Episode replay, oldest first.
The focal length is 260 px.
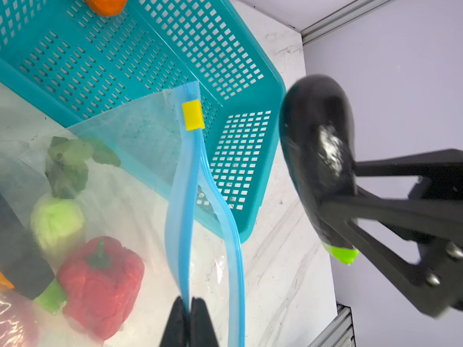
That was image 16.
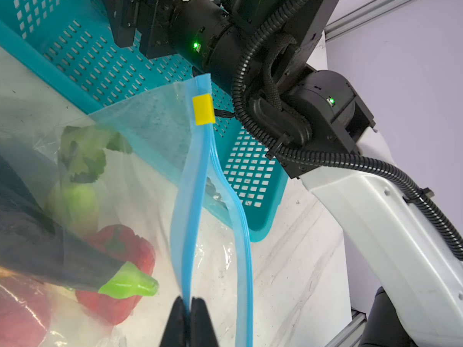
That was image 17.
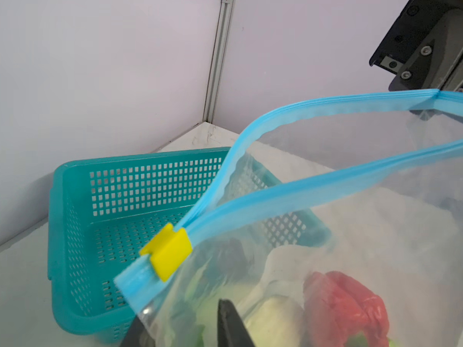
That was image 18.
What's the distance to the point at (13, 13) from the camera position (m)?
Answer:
around 0.275 meters
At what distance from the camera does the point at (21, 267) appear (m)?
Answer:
around 0.327 meters
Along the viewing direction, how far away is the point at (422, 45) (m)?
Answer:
around 0.237 meters
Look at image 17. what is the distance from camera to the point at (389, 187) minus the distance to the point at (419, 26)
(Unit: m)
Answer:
around -0.432 meters
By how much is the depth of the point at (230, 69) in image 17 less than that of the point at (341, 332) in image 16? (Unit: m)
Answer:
0.528 meters
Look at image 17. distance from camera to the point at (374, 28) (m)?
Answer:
around 0.693 meters
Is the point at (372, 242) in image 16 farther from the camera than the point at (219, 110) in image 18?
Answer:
no
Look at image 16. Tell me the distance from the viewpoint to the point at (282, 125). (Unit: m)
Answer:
around 0.179 meters
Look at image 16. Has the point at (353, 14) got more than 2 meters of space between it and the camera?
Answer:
no
